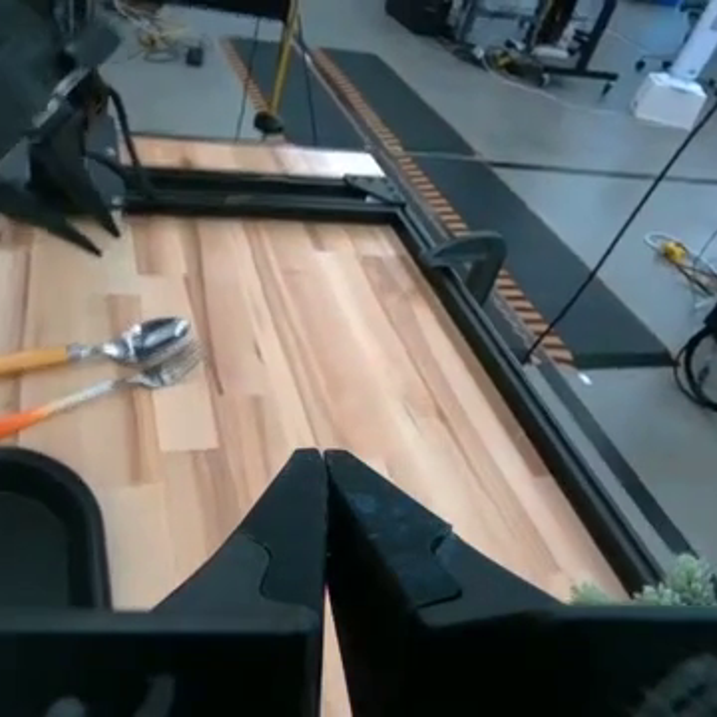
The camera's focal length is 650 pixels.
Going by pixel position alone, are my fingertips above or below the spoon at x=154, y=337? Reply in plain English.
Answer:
In the frame, the fingertips are below the spoon at x=154, y=337.
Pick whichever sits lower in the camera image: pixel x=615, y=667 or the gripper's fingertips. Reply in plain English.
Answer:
Pixel x=615, y=667 is lower in the camera image.
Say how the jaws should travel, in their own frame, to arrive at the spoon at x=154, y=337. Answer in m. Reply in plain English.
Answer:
The hand-frame displacement from the fingertips to the spoon at x=154, y=337 is 0.098 metres left, 0.102 metres down and 0.381 metres forward.
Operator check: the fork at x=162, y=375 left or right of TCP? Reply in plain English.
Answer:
Horizontally, the fork at x=162, y=375 is offset from the gripper to the left.
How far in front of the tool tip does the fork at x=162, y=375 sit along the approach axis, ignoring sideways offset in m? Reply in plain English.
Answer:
The approach-axis offset between the TCP and the fork at x=162, y=375 is 0.364 metres.
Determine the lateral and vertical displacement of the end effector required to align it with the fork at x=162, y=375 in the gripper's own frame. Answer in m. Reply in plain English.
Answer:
The in-plane displacement from the gripper axis to the fork at x=162, y=375 amounts to 0.091 metres left and 0.127 metres down.
